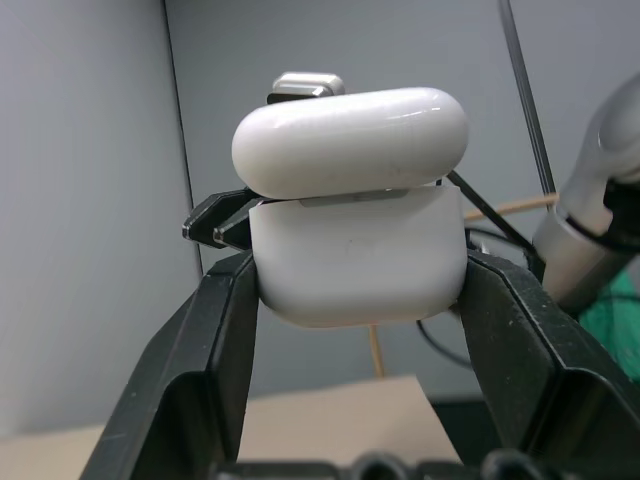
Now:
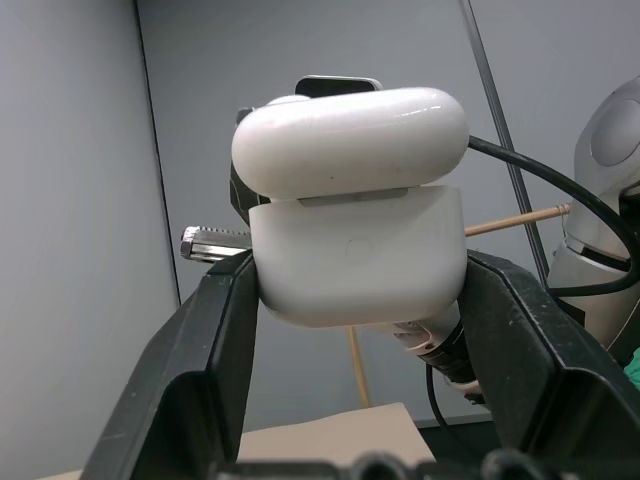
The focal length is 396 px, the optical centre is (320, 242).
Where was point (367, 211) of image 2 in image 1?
moved
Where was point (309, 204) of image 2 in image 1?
moved
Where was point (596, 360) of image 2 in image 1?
on the gripper
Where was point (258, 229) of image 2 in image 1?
on the gripper
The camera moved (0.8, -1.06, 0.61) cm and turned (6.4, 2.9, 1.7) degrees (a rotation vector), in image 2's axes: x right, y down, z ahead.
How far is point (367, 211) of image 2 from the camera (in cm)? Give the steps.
Match in image 1: it moved, so can't triangulate
Depth: about 8.8 cm
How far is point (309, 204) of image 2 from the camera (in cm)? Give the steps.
Match in image 1: it moved, so can't triangulate
Depth: about 8.9 cm
